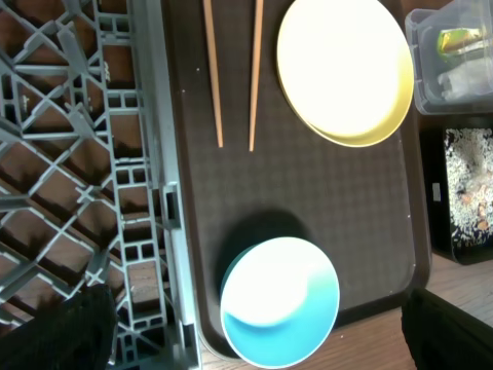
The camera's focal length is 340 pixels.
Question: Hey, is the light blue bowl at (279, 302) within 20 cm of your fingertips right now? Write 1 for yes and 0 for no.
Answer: 0

